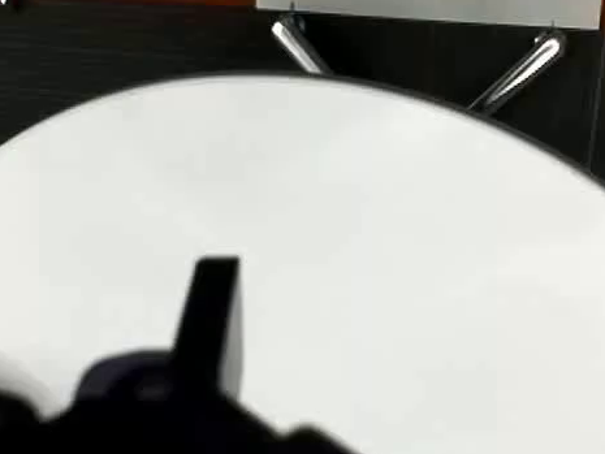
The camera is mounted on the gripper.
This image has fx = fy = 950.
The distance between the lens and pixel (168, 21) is 132.1 cm.
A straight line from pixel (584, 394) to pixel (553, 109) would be 79.7 cm long.
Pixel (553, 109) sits 128.0 cm from the camera.
